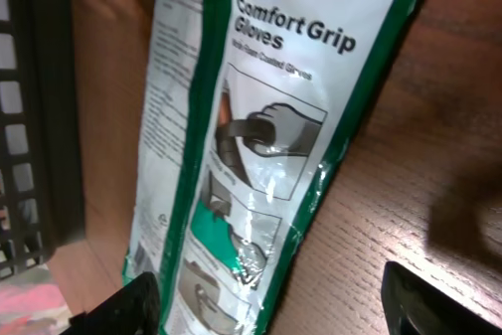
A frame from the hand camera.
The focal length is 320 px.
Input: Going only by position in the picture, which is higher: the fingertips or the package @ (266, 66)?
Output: The package @ (266, 66).
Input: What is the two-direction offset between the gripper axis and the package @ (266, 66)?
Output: Right by 0.1 centimetres / up by 5.9 centimetres.
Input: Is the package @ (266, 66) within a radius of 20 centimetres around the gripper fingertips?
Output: Yes.
